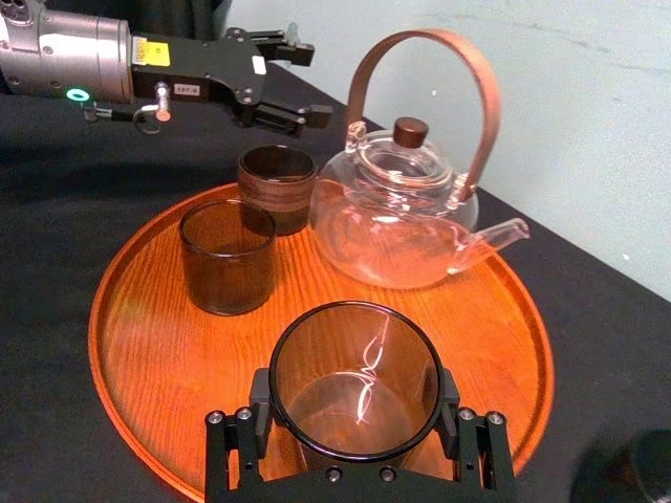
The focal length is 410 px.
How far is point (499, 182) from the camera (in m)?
0.515
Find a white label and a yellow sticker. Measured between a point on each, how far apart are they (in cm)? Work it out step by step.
White label: pixel (187, 88), depth ~ 32.4 cm
Yellow sticker: pixel (150, 50), depth ~ 31.7 cm
Gap in the image plane ~ 3.7 cm
Depth gap = 32.4 - 31.7 = 0.7 cm
Straight-line distance = sqrt(gap in the image plane**2 + depth gap**2) = sqrt(3.7**2 + 0.7**2) = 3.8 cm
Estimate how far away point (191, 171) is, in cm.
46.1
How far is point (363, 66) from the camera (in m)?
0.319
